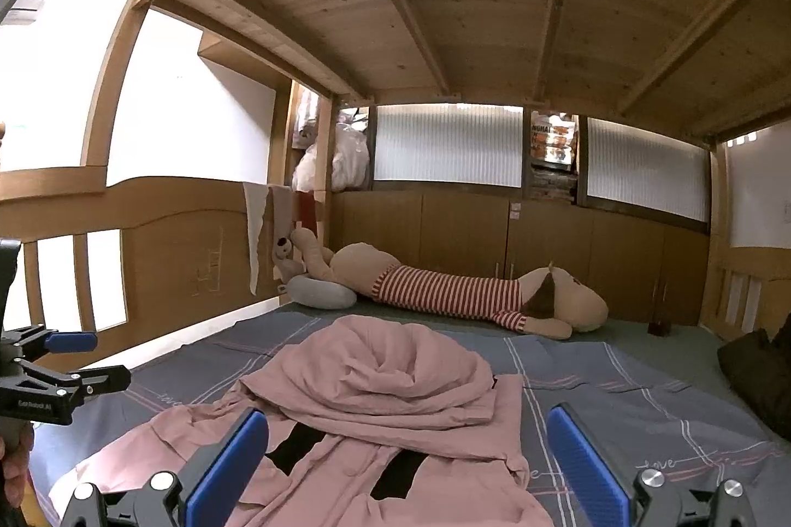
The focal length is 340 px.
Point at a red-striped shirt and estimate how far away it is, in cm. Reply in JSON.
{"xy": [402, 286], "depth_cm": 120.4}
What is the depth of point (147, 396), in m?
0.505
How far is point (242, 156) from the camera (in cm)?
232.1
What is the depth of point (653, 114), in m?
0.940
